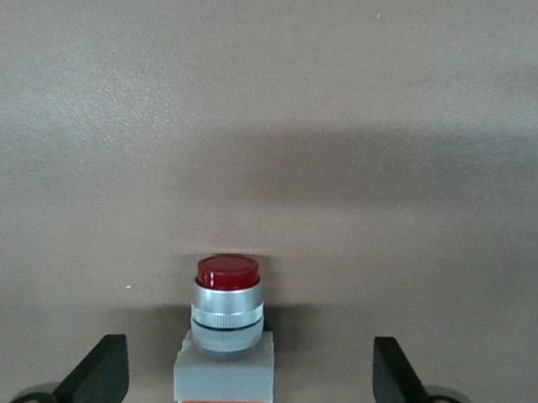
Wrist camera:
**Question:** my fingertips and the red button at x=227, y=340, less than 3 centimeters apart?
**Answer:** yes

